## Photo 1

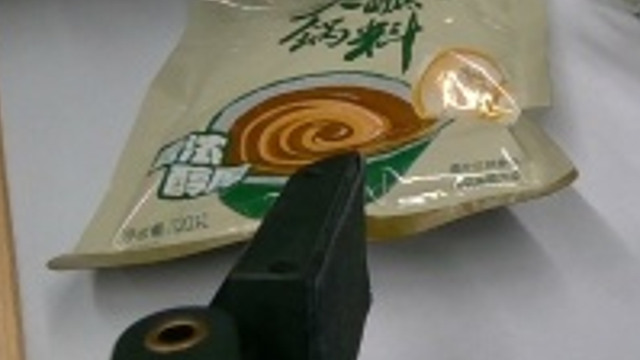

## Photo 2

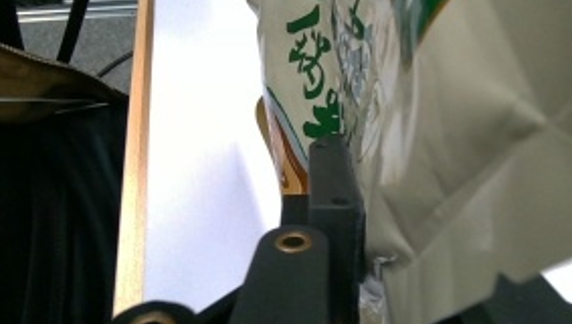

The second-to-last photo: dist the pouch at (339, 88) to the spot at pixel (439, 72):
3 centimeters
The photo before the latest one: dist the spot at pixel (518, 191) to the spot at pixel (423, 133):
4 centimeters
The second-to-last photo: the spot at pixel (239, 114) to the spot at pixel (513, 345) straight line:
10 centimeters
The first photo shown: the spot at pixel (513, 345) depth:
15 centimeters
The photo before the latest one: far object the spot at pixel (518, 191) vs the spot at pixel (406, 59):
The spot at pixel (406, 59)
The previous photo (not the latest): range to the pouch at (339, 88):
21 centimeters
